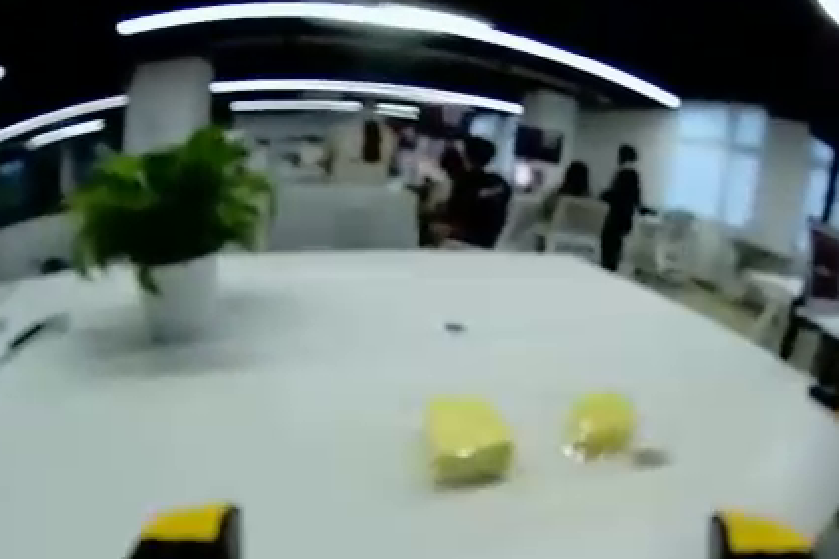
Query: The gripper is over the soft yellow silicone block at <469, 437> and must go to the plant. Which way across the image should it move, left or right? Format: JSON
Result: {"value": "left"}
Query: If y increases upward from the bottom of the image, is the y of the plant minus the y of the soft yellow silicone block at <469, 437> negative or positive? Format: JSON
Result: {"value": "positive"}
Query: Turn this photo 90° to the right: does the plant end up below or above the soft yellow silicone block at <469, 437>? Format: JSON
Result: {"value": "above"}
